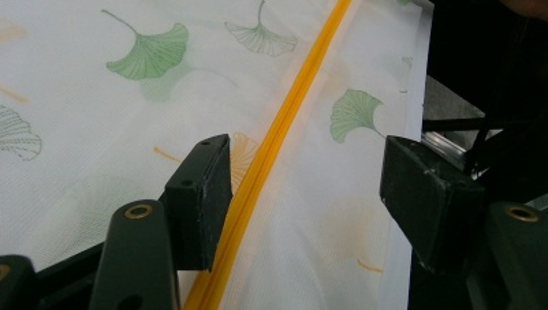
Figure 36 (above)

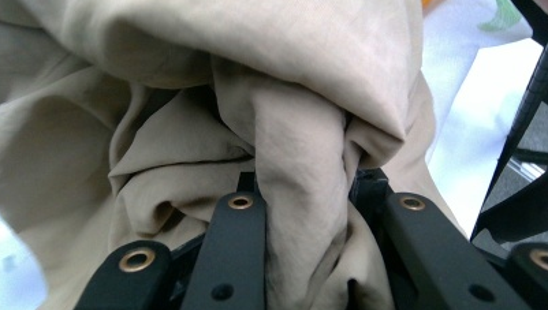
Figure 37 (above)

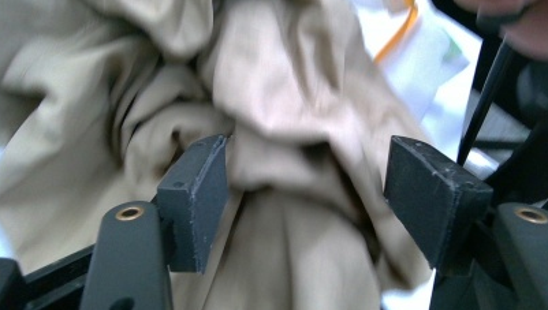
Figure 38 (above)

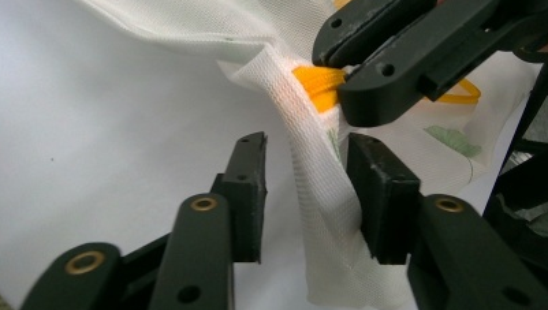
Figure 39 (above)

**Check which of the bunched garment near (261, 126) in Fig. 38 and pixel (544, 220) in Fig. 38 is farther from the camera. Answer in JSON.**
{"value": "bunched garment near (261, 126) in Fig. 38"}

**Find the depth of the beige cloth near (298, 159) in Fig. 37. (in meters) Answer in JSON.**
{"value_m": 0.069}

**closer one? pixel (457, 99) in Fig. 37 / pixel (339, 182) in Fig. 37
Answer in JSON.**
{"value": "pixel (339, 182) in Fig. 37"}

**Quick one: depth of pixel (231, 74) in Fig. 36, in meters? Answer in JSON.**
{"value_m": 0.194}

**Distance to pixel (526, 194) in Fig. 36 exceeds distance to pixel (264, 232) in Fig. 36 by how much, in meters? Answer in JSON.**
{"value_m": 0.229}

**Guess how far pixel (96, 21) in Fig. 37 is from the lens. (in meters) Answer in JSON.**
{"value_m": 0.074}

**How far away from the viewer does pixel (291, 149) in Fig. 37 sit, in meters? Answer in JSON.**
{"value_m": 0.069}

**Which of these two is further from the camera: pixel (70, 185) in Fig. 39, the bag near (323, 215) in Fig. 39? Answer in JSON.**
{"value": "pixel (70, 185) in Fig. 39"}

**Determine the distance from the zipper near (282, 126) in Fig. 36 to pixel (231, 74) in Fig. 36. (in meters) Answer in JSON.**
{"value_m": 0.048}

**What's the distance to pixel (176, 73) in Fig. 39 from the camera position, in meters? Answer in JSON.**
{"value_m": 0.171}

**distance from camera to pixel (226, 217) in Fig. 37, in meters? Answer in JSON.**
{"value_m": 0.071}

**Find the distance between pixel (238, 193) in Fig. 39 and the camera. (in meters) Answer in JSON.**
{"value_m": 0.073}

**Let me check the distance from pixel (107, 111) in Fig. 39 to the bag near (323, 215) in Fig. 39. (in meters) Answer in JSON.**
{"value_m": 0.127}

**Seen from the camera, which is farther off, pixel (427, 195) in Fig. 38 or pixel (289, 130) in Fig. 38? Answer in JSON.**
{"value": "pixel (289, 130) in Fig. 38"}

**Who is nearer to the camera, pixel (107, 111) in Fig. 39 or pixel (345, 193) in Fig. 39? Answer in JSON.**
{"value": "pixel (345, 193) in Fig. 39"}

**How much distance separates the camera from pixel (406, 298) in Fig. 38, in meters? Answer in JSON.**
{"value_m": 0.196}

